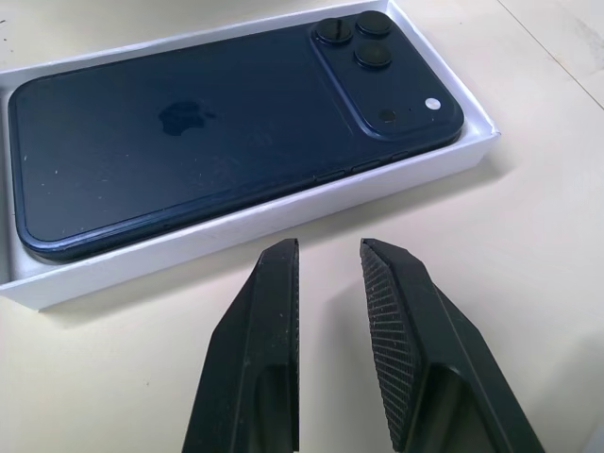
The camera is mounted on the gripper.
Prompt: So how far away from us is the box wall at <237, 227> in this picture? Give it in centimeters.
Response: Depth: 12.8 cm.

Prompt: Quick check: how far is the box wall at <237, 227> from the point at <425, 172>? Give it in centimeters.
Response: Looks like 8.1 cm.

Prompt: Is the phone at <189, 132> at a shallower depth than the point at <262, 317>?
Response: no

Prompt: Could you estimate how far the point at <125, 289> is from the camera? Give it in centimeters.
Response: Roughly 13.2 cm from the viewpoint.

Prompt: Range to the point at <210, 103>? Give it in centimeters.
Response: That's 14.8 cm.

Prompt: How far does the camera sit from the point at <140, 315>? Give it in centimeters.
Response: Somewhere near 12.9 cm.

